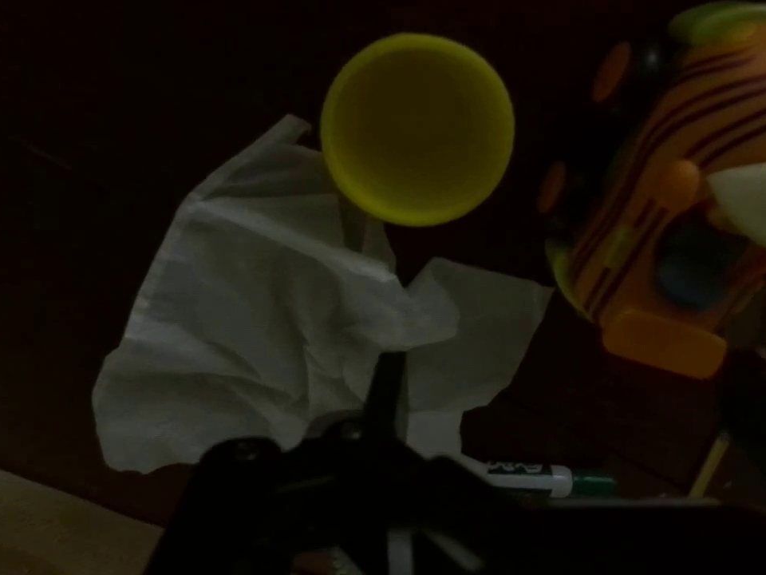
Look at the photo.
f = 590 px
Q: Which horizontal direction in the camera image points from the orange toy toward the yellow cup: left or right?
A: left
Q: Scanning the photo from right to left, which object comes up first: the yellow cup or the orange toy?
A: the orange toy
